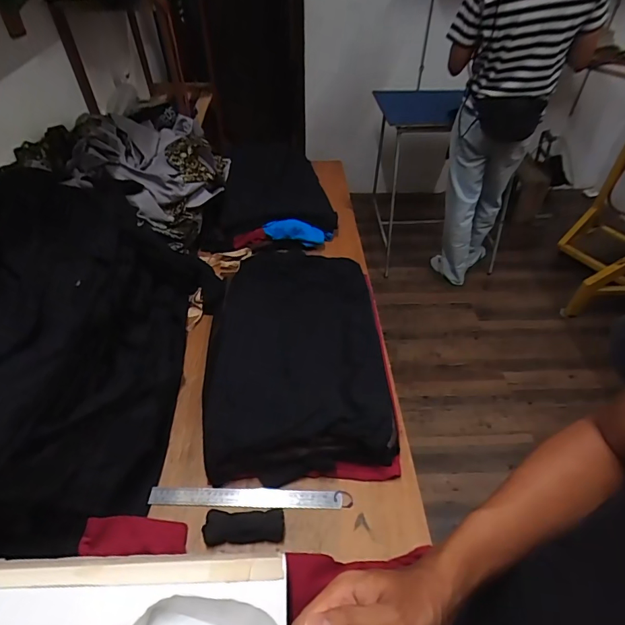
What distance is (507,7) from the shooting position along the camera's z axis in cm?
152.9

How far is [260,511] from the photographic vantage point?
70.2 centimetres

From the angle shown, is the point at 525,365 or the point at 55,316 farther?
the point at 525,365

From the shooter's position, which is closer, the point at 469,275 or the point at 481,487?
the point at 481,487

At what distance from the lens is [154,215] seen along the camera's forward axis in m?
1.030

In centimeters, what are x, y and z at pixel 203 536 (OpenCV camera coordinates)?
(-17.4, 35.6, 66.2)

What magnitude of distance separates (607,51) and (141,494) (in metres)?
2.799

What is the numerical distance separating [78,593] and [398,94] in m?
2.681

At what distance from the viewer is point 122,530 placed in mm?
652

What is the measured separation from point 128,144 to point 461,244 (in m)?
1.612

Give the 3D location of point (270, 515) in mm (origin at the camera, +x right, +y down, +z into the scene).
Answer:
(-70, 337, 689)

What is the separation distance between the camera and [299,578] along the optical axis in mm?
567

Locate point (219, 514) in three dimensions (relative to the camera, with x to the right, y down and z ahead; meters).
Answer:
(-0.153, 0.330, 0.680)

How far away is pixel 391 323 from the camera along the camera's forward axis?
205.6cm

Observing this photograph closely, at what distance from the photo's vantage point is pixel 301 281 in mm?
1010

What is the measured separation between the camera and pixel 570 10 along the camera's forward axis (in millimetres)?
1458

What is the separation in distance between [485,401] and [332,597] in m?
1.673

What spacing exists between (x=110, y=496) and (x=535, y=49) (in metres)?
1.877

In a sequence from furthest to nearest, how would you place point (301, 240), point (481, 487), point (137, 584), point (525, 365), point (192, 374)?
point (525, 365) → point (481, 487) → point (301, 240) → point (192, 374) → point (137, 584)

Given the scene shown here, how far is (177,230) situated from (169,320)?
10.46 inches

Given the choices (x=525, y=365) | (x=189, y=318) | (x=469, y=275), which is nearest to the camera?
(x=189, y=318)

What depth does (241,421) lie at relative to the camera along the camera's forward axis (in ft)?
2.332
